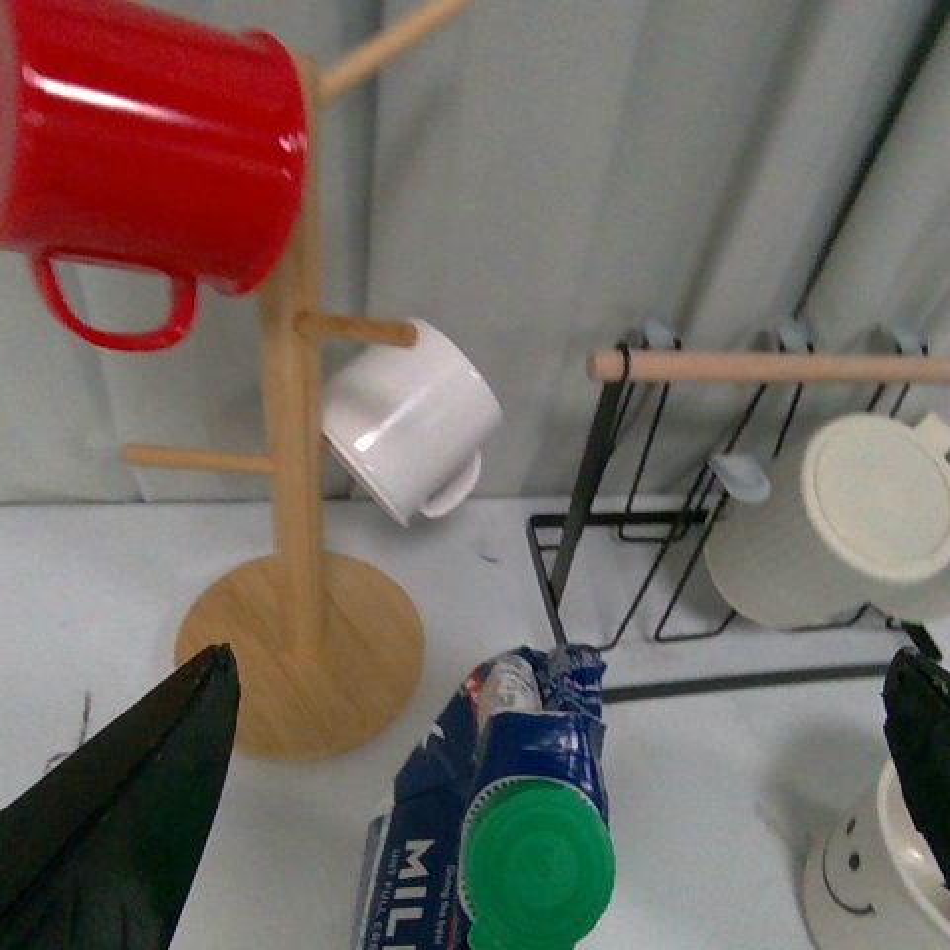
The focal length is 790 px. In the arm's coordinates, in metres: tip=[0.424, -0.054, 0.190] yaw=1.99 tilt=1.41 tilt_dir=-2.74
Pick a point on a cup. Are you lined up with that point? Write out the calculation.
Cup: pixel (133, 137)
Going straight down, the gripper lands at: (469, 895)
Error right in the image: about -0.093 m
Error up in the image: about 0.131 m
Image right, in the arm's axes = (cos(yaw), sin(yaw)) = (cos(1.99), sin(1.99)) = (-0.407, 0.913)
Image up, in the arm's axes = (-sin(yaw), cos(yaw)) = (-0.913, -0.407)
Move = error right * image right + error up * image up = -0.093 * (-0.407, 0.913) + 0.131 * (-0.913, -0.407) = (-0.082, -0.138) m
Goal = tip + move = (0.424, -0.054) + (-0.082, -0.138) = (0.342, -0.192) m
Distance to move = sqrt((-0.082)^2 + (-0.138)^2) = 0.161 m
Lined up (within 0.02 m)? 0.161 >= 0.02, so no
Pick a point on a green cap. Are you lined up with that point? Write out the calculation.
Green cap: pixel (539, 861)
Going straight down, the gripper lands at: (469, 895)
Error right in the image: about 0.012 m
Error up in the image: about 0.005 m
Image right, in the arm's axes = (cos(yaw), sin(yaw)) = (cos(1.99), sin(1.99)) = (-0.407, 0.913)
Image up, in the arm's axes = (-sin(yaw), cos(yaw)) = (-0.913, -0.407)
Move = error right * image right + error up * image up = 0.012 * (-0.407, 0.913) + 0.005 * (-0.913, -0.407) = (-0.009, 0.009) m
Goal = tip + move = (0.424, -0.054) + (-0.009, 0.009) = (0.415, -0.045) m
Distance to move = sqrt((-0.009)^2 + 0.009^2) = 0.013 m
Lined up (within 0.02 m)? 0.013 < 0.02, so yes
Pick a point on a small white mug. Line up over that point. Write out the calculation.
Small white mug: pixel (859, 519)
Going straight down, the gripper lands at: (469, 895)
Error right in the image: about 0.163 m
Error up in the image: about 0.172 m
Image right, in the arm's axes = (cos(yaw), sin(yaw)) = (cos(1.99), sin(1.99)) = (-0.407, 0.913)
Image up, in the arm's axes = (-sin(yaw), cos(yaw)) = (-0.913, -0.407)
Move = error right * image right + error up * image up = 0.163 * (-0.407, 0.913) + 0.172 * (-0.913, -0.407) = (-0.223, 0.079) m
Goal = tip + move = (0.424, -0.054) + (-0.223, 0.079) = (0.201, 0.025) m
Distance to move = sqrt((-0.223)^2 + 0.079^2) = 0.237 m
Lined up before moving (within 0.02 m)? 0.237 >= 0.02, so no
